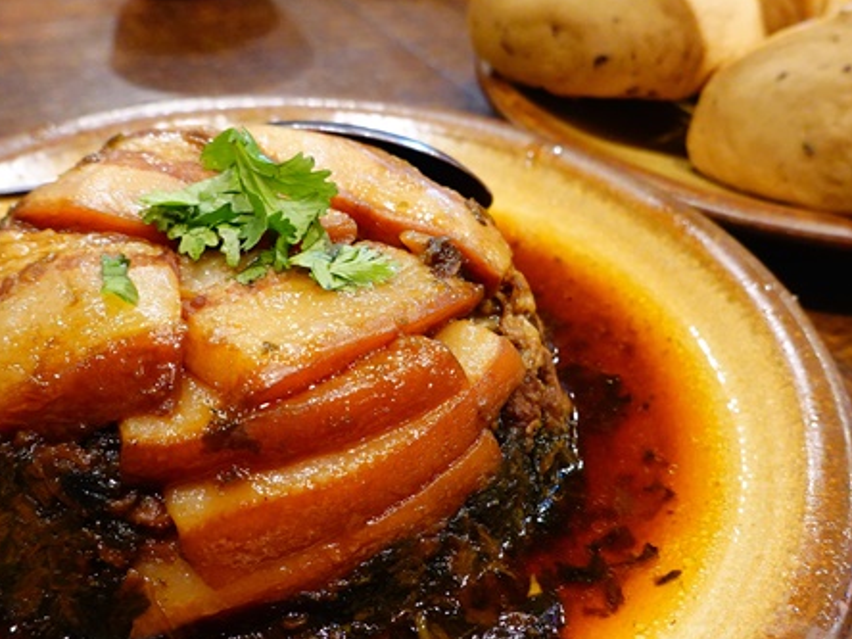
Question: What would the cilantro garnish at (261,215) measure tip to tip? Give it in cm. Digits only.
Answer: 5.2

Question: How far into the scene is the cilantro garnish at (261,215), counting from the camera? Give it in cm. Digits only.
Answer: 25.5

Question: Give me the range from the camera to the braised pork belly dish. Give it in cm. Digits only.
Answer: 22.6

